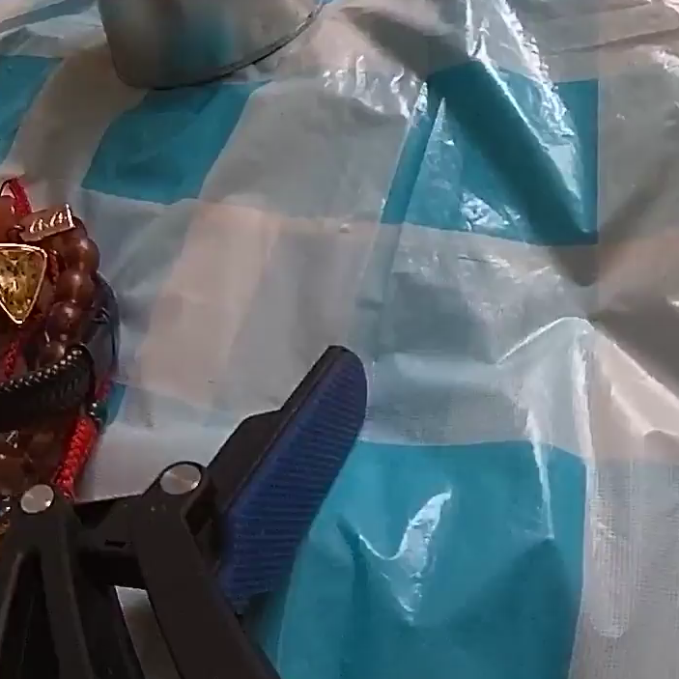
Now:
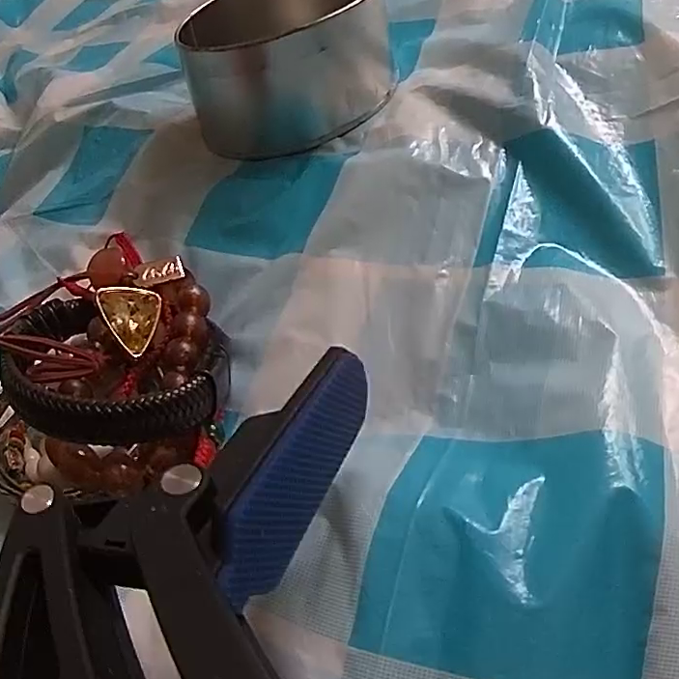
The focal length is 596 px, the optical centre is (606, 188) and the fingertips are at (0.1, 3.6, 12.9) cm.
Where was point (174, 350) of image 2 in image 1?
[58, 314]
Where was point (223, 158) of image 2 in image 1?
[131, 88]
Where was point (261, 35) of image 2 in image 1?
out of view
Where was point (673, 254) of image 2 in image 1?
[610, 217]
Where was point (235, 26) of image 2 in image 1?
out of view
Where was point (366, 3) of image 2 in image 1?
out of view
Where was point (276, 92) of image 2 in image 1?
[187, 13]
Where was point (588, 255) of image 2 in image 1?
[513, 214]
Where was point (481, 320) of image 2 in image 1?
[388, 293]
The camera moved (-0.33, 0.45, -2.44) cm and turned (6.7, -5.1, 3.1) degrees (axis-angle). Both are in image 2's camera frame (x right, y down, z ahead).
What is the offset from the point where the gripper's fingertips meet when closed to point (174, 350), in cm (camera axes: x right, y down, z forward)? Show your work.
Match in image 1: (58, 314)
Lens distortion: too large to triangulate
Depth by eye ≈ 12.5 cm
Right of the camera ≈ -11.6 cm
Down from the camera ≈ 4.3 cm
Offset = (right, down, depth) - fingertips = (-11.6, 4.3, 12.5) - (0.1, 3.6, 12.9) = (-11.7, 0.7, -0.4) cm
Would the fingertips close on that exact spot? no
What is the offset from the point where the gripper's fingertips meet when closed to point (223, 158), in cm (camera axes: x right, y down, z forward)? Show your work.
Match in image 1: (131, 88)
Lens distortion: too large to triangulate
Depth by eye ≈ 20.7 cm
Right of the camera ≈ -15.7 cm
Down from the camera ≈ -1.2 cm
Offset = (right, down, depth) - fingertips = (-15.7, -1.2, 20.7) - (0.1, 3.6, 12.9) = (-15.8, -4.8, 7.8) cm
Would the fingertips close on that exact spot? no
